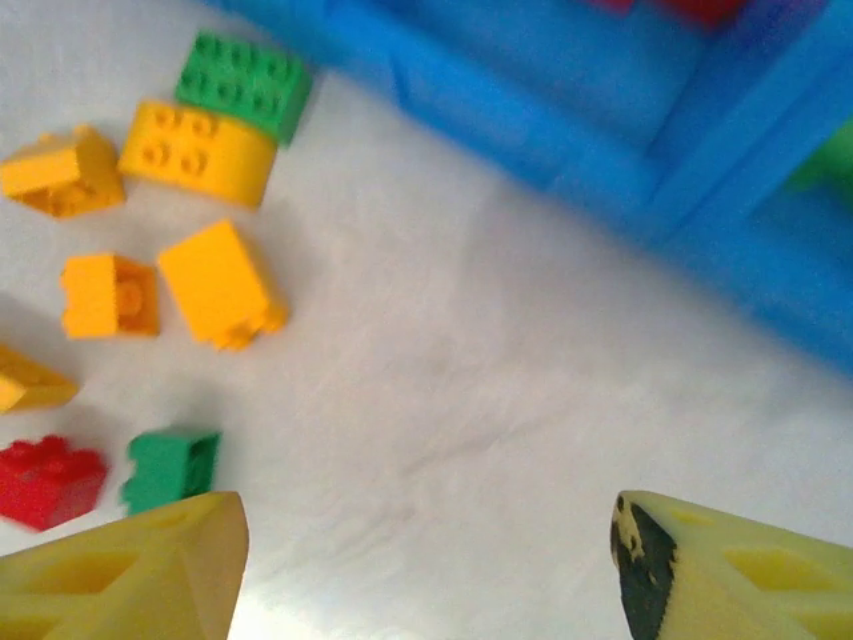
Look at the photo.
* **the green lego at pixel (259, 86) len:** 51 mm
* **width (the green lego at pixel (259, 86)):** 33 mm
